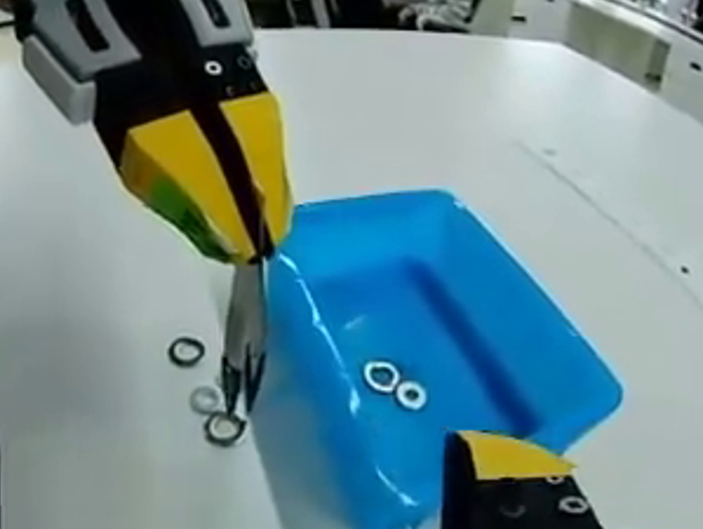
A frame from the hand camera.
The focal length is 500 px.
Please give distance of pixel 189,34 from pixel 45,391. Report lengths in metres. About 0.176 m apart.
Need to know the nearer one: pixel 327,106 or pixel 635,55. Going with pixel 327,106.
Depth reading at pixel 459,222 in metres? It's about 0.288 m away.
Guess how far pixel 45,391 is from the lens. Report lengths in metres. 0.200 m.
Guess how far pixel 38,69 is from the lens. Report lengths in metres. Pixel 38,69 sits about 0.121 m away.
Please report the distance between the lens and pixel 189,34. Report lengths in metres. Depth: 0.144 m.
